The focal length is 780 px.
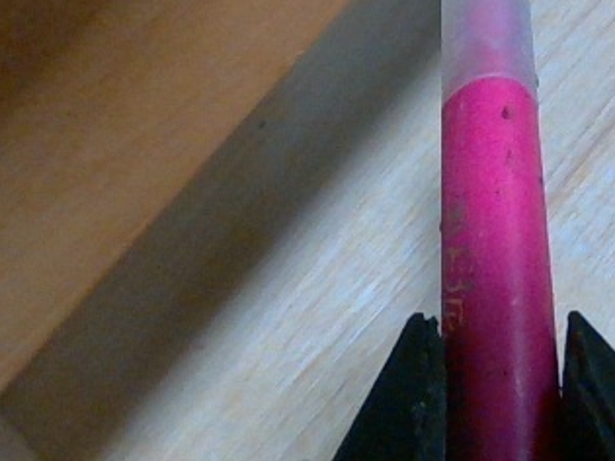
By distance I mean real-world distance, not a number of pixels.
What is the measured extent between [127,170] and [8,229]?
0.073ft

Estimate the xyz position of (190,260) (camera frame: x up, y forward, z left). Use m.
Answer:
(-0.011, 0.289, 0.041)

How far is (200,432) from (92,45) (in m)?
0.161

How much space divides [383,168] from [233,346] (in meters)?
0.081

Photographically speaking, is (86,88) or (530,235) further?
(86,88)

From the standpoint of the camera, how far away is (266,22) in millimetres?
145

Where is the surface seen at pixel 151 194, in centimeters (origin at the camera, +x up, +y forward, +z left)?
(0.7, 15.1, 2.9)

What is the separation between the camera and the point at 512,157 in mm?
107

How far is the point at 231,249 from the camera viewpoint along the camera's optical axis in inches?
11.30

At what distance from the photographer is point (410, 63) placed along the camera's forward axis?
29.9 cm

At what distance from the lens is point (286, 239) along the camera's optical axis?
282mm

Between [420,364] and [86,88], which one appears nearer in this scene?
[420,364]

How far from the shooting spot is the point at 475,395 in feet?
0.294

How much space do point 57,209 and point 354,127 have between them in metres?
0.172

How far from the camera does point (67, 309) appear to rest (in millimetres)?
151

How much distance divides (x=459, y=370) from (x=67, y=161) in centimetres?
7.4

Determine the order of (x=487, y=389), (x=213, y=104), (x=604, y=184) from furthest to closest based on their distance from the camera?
(x=604, y=184) → (x=213, y=104) → (x=487, y=389)

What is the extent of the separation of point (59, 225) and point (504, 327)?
0.081m

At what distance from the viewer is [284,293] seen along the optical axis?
0.272m

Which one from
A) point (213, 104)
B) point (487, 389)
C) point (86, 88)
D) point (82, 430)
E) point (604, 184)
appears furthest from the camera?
point (82, 430)

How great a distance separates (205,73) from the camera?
142 mm

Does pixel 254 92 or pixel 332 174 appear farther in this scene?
pixel 332 174

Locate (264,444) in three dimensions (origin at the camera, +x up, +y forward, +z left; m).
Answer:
(-0.065, 0.244, 0.012)
